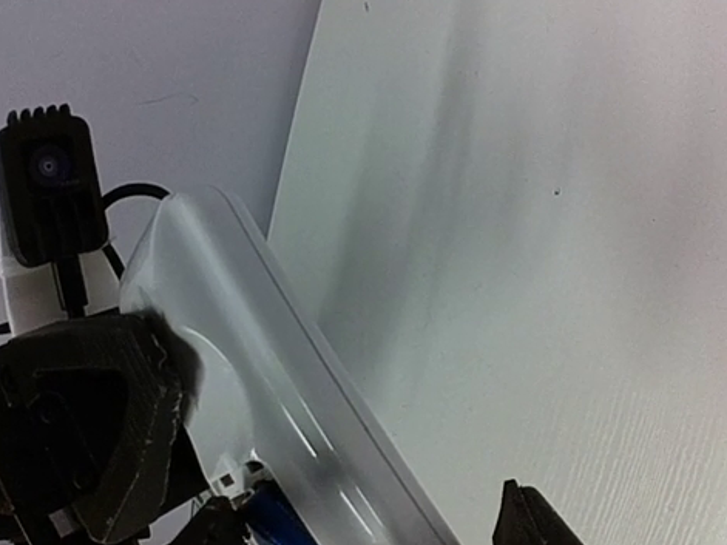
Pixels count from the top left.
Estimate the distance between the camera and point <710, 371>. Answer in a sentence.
I'd estimate 0.243 m.
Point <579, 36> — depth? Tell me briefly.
Maybe 0.319 m.
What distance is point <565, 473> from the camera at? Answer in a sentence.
It's about 0.302 m away.
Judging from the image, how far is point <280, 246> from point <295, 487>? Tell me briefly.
Around 0.487 m.
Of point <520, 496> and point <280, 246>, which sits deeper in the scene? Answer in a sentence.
It's point <280, 246>.
